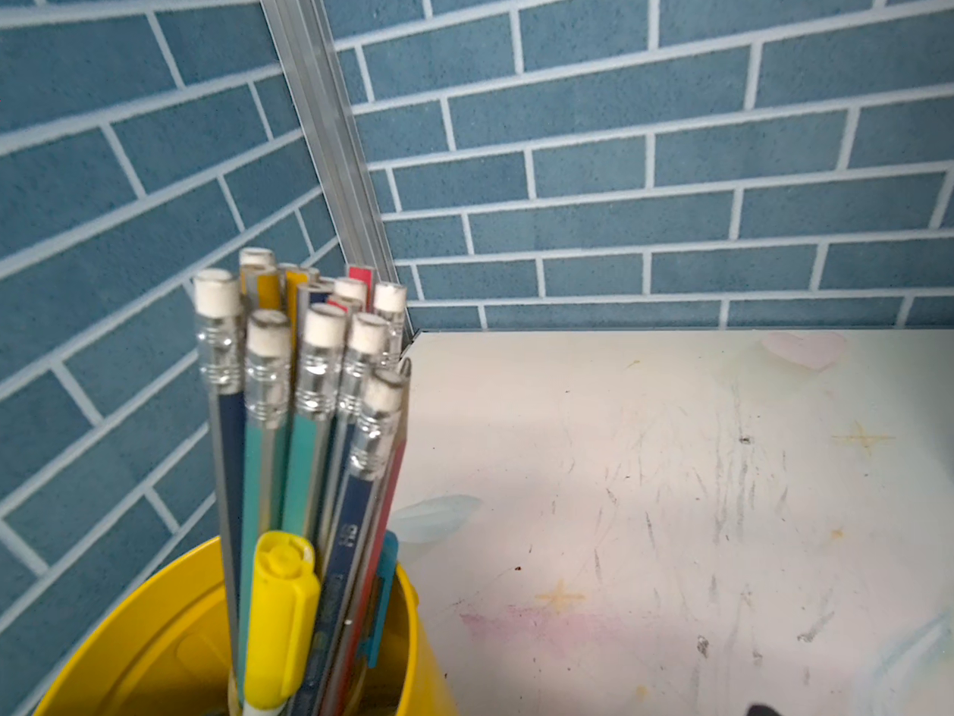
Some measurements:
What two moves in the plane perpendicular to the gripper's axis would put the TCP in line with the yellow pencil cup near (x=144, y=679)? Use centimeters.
9.8 centimeters to the left; 3.9 centimeters down
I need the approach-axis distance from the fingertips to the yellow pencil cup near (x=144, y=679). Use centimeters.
3.8 centimeters
